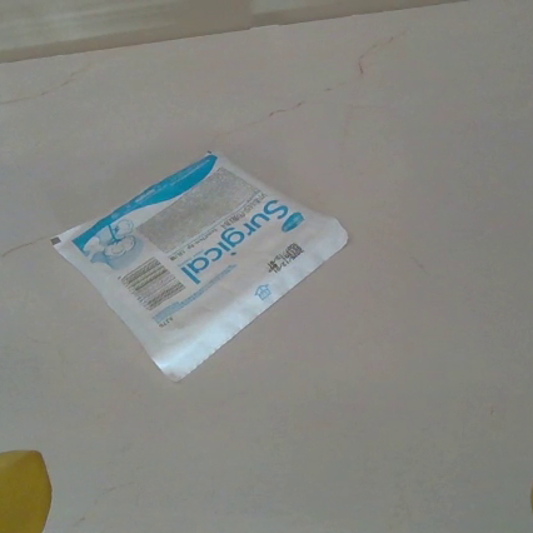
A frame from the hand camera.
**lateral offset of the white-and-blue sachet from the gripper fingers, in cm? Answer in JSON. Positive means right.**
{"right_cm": -4.1}

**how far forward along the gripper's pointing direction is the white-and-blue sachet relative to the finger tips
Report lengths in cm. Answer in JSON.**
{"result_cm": 13.8}

